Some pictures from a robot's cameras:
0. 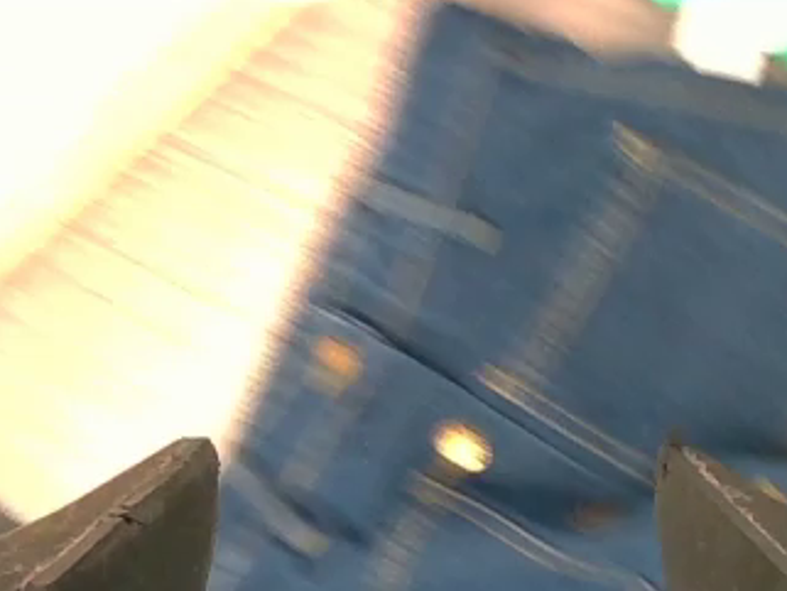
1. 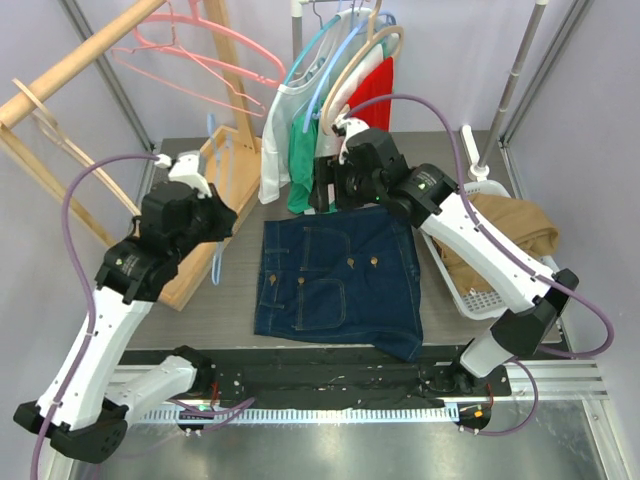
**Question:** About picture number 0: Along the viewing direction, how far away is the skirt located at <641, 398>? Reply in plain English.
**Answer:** About 43.0 cm.

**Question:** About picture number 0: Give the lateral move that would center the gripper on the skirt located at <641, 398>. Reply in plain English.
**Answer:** Estimate: 8.8 cm right.

